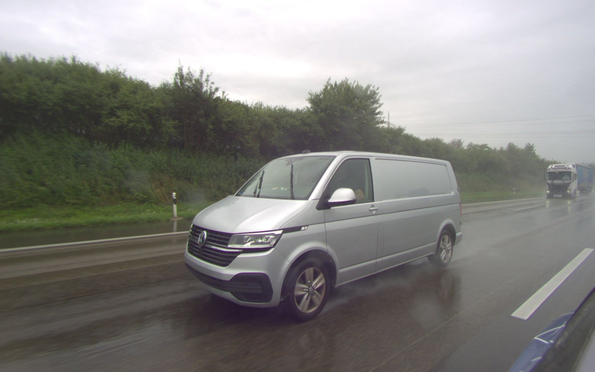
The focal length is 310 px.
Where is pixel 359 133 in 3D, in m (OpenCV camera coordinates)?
(6.23, -5.08, 31.06)

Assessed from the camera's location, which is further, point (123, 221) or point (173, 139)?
point (173, 139)

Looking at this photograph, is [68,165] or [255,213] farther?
[68,165]

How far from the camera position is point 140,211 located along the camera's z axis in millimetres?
13818

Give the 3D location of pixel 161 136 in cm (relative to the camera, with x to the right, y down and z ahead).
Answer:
(-867, -305, 1982)

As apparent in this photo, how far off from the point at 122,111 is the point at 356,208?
665 inches

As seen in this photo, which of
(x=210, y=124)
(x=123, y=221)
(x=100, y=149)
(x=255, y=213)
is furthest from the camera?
(x=210, y=124)

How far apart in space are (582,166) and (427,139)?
683 inches

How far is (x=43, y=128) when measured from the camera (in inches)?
615

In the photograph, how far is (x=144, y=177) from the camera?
15909 mm

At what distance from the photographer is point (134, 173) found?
15446 mm

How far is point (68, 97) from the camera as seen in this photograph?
15901mm

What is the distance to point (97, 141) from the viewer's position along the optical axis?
15712 millimetres

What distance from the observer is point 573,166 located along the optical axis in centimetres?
3496

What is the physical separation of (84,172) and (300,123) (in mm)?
15700

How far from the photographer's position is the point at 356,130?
101 ft

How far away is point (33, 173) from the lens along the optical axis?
1328 centimetres

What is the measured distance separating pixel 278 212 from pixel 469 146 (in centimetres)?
5801

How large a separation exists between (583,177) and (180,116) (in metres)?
44.1

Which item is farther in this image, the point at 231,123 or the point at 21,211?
the point at 231,123

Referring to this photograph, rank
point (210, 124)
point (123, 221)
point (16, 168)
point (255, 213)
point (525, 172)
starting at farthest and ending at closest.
point (525, 172) → point (210, 124) → point (16, 168) → point (123, 221) → point (255, 213)

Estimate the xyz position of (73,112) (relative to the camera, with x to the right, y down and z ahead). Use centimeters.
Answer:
(-1190, -378, 1636)

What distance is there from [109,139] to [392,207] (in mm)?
18408
